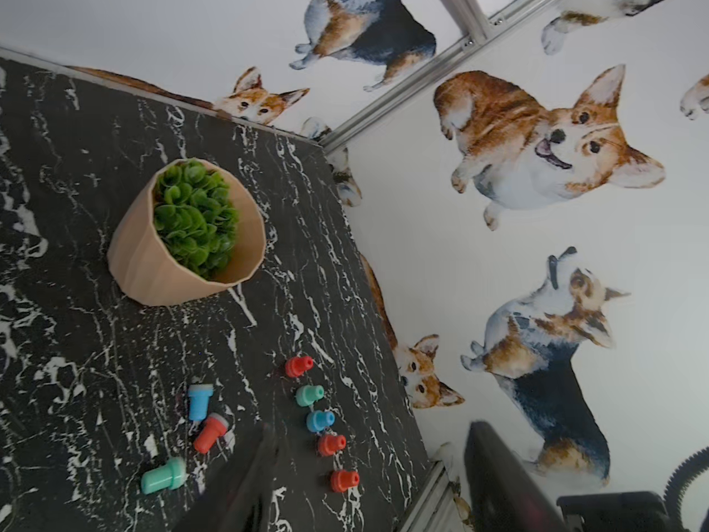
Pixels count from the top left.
Find: distance between gripper tips and the potted plant @ (187, 242). 34 cm
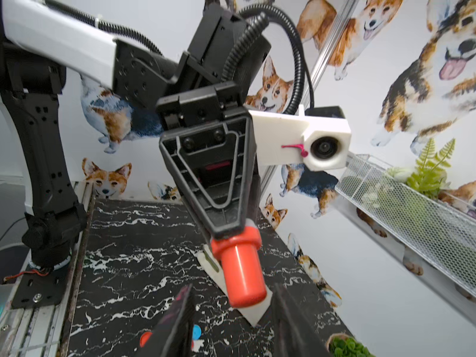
Find: distance between gripper tips and the red cap @ (234, 250). 2 cm
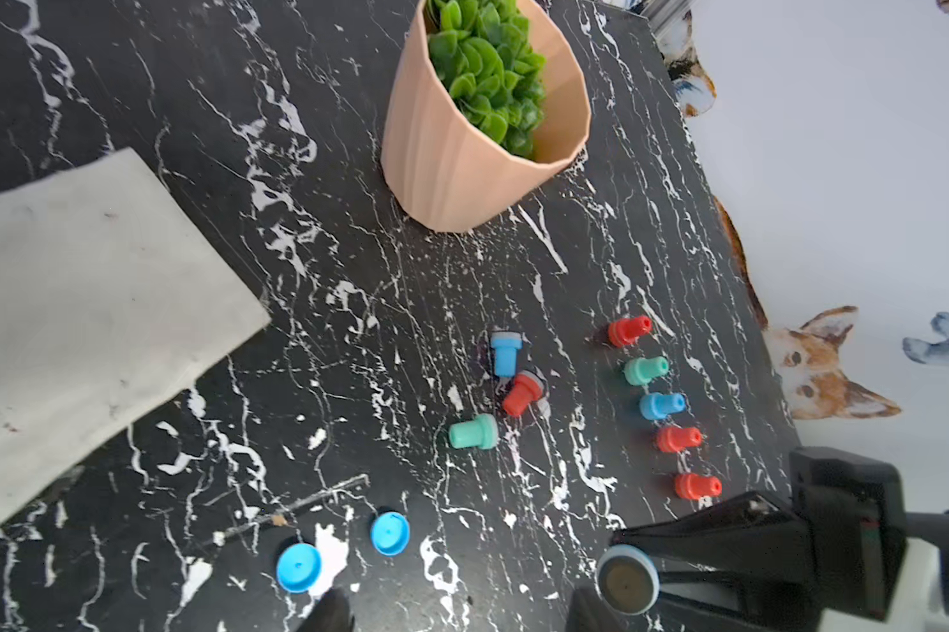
Find: distance between gripper tips and the potted plant @ (453, 170). 26 cm
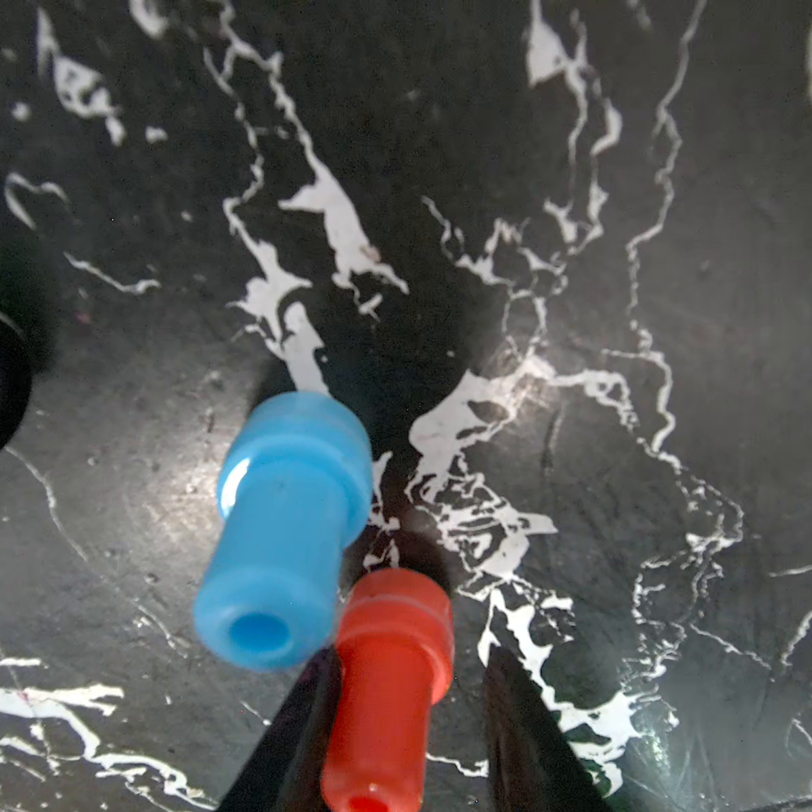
Find: distance between gripper tips and the red cap @ (383, 762). 2 cm
